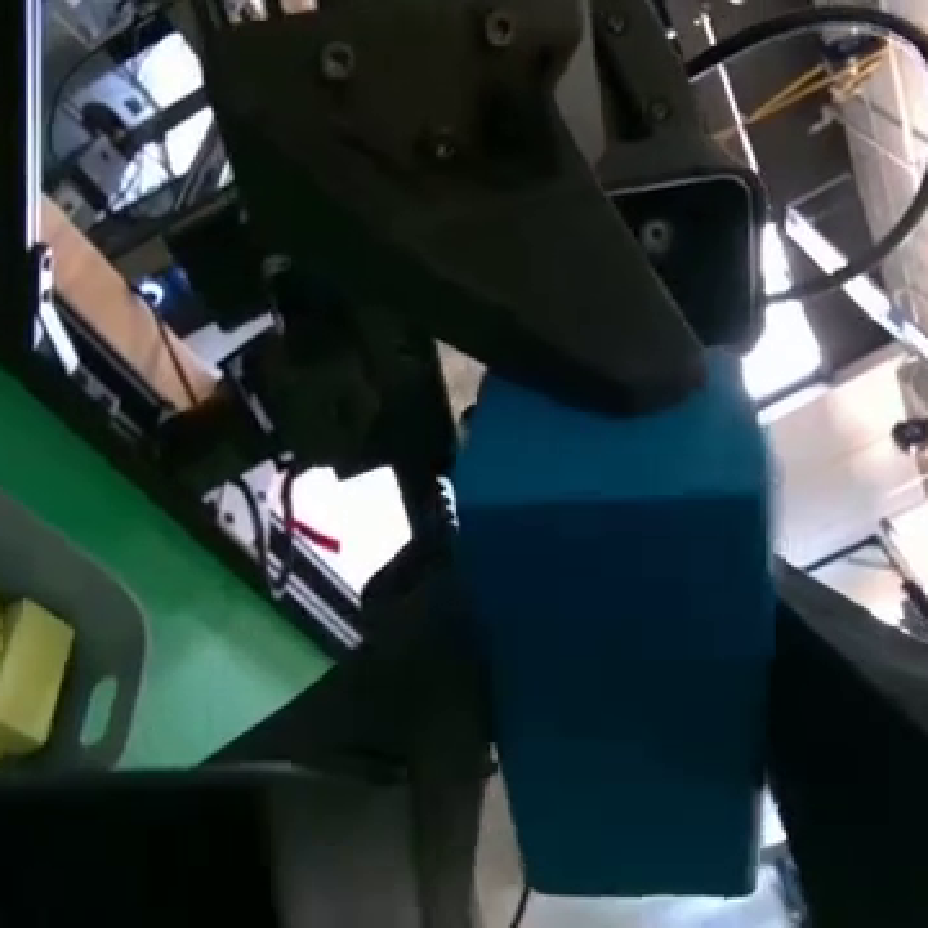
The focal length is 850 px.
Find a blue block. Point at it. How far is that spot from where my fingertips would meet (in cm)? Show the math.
Where the fingertips would meet: pixel (638, 604), depth ≈ 10.9 cm
Blue block: pixel (614, 506), depth ≈ 7.7 cm
Forward = object depth − fingertip depth = 7.7 − 10.9 = -3.2 cm
Right of the fingertips ≈ -0.5 cm
Down from the fingertips ≈ -1.4 cm
Straight-line distance = √(forward² + right² + down²) = √((-3.2)² + (-0.5)² + (-1.4)²) = 3.5 cm
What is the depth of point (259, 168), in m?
0.100
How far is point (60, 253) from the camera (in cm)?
54.6
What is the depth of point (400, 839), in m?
0.061
